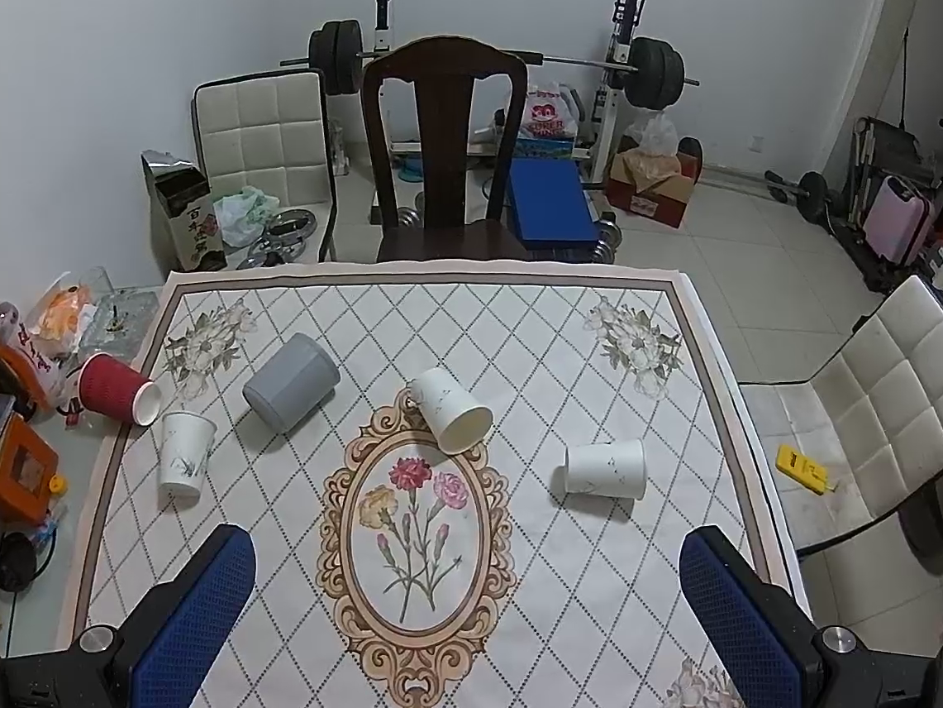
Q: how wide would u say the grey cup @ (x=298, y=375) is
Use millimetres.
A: roughly 112 millimetres
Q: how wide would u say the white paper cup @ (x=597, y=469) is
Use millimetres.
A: roughly 59 millimetres
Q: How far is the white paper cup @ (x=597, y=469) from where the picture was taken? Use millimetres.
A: roughly 541 millimetres
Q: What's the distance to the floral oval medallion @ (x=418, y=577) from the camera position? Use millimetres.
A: roughly 514 millimetres
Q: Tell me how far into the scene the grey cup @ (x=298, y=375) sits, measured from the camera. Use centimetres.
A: roughly 58.2 centimetres
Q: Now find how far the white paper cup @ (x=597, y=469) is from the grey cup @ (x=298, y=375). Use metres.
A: roughly 0.360 metres
